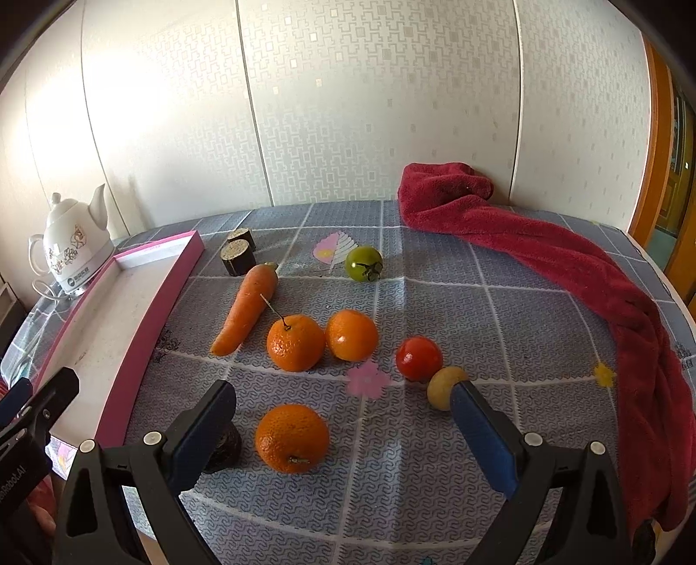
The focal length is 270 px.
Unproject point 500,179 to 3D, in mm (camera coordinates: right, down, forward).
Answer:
(248, -194, 331)

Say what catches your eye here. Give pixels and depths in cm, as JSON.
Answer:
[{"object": "small yellow fruit", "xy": [444, 385], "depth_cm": 14.1}, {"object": "red tomato", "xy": [419, 359], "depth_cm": 15.6}, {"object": "red towel", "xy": [566, 278], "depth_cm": 20.1}, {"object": "green tomato", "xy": [363, 263], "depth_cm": 22.5}, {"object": "paired oranges", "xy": [322, 341], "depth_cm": 17.5}, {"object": "carrot", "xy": [246, 315], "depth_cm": 20.3}]

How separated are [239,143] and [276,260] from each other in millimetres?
224

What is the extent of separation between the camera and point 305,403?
0.540 ft

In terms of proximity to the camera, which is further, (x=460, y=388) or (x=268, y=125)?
(x=268, y=125)

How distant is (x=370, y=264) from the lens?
22.5 centimetres

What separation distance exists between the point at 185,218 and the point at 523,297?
0.549m

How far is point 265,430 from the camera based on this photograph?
4.63 inches

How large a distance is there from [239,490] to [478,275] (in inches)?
10.45

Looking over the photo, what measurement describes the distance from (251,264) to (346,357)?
166 mm

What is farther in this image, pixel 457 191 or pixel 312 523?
pixel 457 191

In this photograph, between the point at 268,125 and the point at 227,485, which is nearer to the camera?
the point at 227,485

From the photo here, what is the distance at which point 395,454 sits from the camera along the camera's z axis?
0.438ft

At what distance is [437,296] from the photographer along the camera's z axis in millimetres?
223

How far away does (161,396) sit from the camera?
0.559ft

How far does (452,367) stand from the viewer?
0.149 meters

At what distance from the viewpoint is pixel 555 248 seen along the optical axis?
0.199m

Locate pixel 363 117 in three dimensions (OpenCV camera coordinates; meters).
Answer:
(0.028, -0.255, 0.303)
